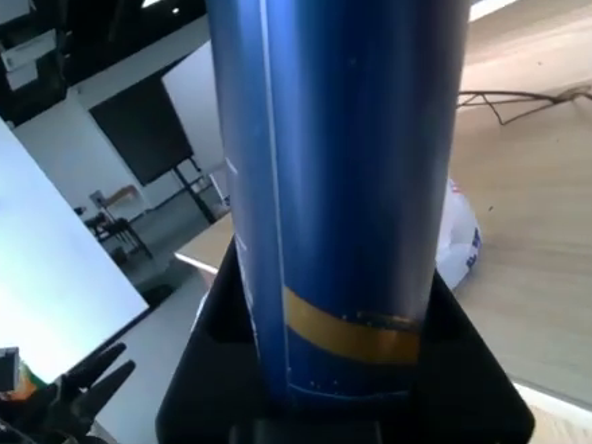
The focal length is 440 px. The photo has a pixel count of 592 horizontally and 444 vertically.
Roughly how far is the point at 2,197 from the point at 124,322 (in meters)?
1.127

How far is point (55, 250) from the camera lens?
2834mm

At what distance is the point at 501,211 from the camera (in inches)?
17.48

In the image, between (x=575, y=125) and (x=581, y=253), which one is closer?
(x=581, y=253)

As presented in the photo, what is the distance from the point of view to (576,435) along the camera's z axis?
0.784 feet

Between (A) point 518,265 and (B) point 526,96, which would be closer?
(A) point 518,265

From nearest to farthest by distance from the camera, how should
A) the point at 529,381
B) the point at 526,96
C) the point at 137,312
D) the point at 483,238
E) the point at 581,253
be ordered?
the point at 529,381 → the point at 581,253 → the point at 483,238 → the point at 526,96 → the point at 137,312

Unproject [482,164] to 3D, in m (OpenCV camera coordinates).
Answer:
(0.234, -0.072, 0.558)

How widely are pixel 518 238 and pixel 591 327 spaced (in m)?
0.128

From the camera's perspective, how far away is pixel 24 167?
2762 millimetres

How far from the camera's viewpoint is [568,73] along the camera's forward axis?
1.981 ft

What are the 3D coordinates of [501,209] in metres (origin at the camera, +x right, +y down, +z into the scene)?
(0.208, -0.013, 0.449)

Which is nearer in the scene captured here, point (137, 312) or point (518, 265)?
point (518, 265)

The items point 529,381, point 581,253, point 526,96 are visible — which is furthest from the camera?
point 526,96

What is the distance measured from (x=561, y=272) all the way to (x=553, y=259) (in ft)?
0.063

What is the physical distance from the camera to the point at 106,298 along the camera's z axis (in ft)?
9.813

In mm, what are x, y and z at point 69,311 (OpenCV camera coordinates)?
(-1507, 596, 2868)

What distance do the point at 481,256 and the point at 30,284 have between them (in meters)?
3.036

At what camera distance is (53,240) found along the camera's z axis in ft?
9.286

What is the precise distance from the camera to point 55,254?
2834 mm

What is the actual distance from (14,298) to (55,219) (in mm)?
548

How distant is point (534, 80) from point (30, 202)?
2953 mm

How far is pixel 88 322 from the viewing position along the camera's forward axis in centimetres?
292.4
